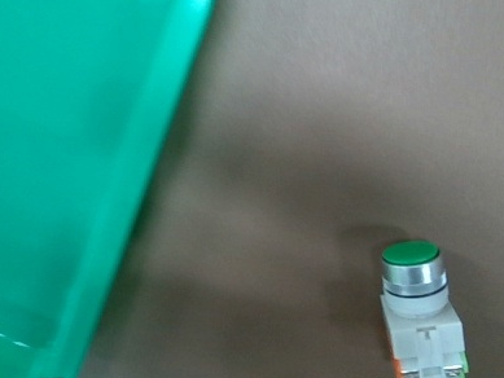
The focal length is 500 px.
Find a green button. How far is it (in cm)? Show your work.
Position in the image: (416, 251)
Edge pixels: (382, 255), (438, 251)
Apparent size = sqrt((438 - 382)**2 + (255 - 251)**2) = 56 px
True size ~ 2.4 cm
Depth = focal length * true size / apparent size = 500 * 2.4 / 56 = 21.4 cm
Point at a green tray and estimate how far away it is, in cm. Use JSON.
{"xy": [16, 27], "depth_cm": 23.2}
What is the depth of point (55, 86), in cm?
23.8
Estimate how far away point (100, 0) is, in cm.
22.4
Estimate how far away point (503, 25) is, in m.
0.207
